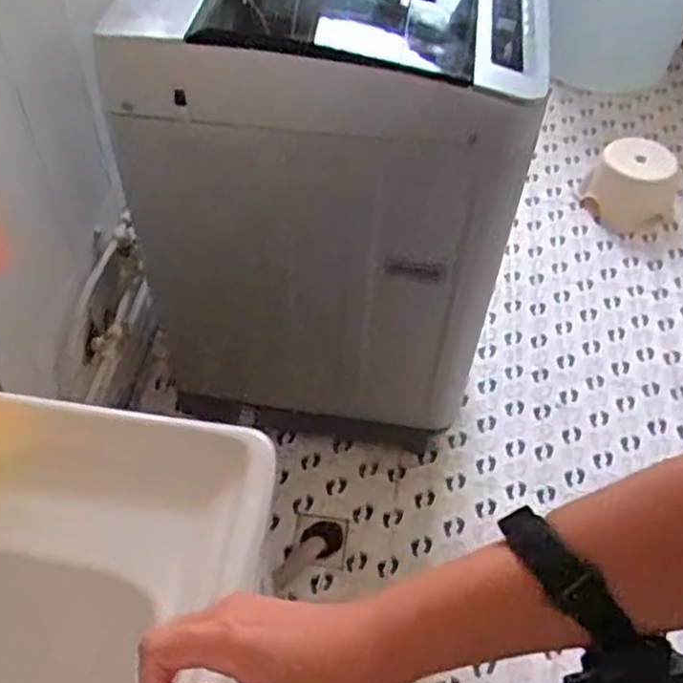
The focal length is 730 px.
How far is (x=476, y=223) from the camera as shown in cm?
110.6

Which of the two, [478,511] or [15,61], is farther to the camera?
[478,511]

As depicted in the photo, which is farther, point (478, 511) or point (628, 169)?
point (628, 169)

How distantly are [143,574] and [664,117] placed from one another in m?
1.822

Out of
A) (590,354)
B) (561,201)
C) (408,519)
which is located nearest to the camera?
(408,519)

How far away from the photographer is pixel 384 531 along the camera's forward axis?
4.461 feet

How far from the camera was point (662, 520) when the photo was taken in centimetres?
40.1

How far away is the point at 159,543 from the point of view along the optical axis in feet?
1.998

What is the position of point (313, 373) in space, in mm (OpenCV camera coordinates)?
(-53, 61, 1372)

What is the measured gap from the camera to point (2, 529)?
60.0 cm

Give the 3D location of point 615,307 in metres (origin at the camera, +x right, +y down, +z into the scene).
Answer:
(0.594, -0.074, 1.638)

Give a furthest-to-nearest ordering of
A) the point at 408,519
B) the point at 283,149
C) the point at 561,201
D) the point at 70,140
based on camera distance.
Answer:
the point at 561,201 → the point at 408,519 → the point at 70,140 → the point at 283,149

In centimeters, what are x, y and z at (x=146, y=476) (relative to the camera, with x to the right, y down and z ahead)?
(-17.1, 11.8, 62.9)

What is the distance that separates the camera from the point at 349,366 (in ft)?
4.462

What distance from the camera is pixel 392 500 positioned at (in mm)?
1406

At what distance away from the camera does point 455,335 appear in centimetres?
131.0

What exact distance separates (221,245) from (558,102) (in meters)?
1.244

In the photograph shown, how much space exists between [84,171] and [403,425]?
2.445ft

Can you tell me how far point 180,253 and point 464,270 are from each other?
458 mm

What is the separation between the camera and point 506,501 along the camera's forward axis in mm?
1405

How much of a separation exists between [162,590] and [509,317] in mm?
1197

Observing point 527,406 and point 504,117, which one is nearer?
point 504,117

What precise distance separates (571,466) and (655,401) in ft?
0.760
